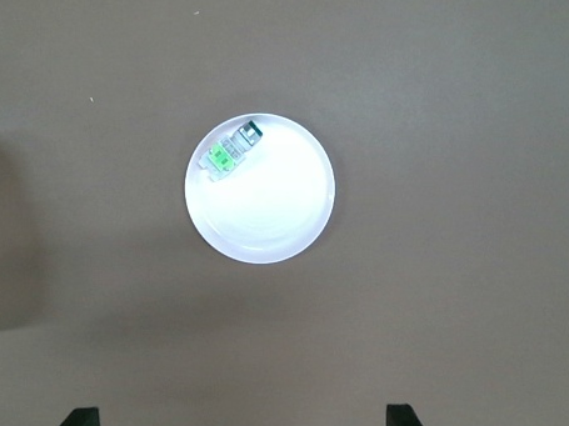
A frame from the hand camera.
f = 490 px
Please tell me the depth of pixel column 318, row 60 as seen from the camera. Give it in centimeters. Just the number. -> 59.8
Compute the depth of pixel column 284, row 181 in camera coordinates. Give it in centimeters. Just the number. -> 61.1
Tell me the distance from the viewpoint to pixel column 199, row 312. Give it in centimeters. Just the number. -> 63.4
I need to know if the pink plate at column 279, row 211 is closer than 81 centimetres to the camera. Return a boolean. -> True
